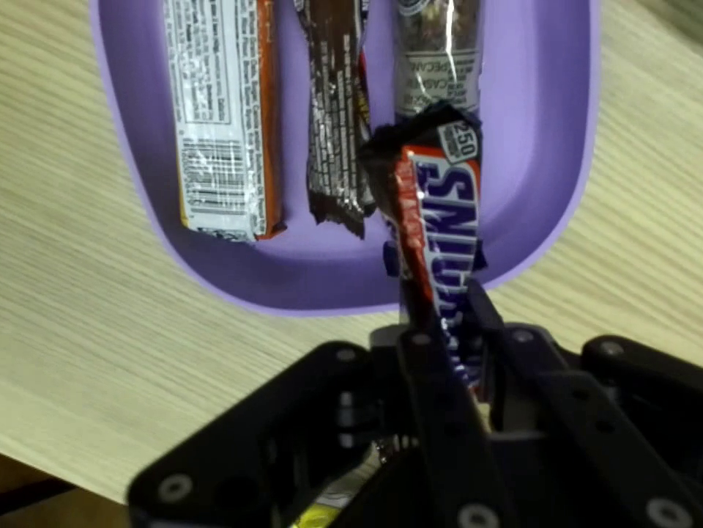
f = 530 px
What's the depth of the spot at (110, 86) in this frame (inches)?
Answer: 8.0 in
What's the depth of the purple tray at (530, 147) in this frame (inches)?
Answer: 9.2 in
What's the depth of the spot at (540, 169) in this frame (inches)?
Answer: 9.1 in
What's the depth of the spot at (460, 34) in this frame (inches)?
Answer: 7.7 in
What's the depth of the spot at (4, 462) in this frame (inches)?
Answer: 53.2 in
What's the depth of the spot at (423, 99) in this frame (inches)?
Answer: 8.0 in
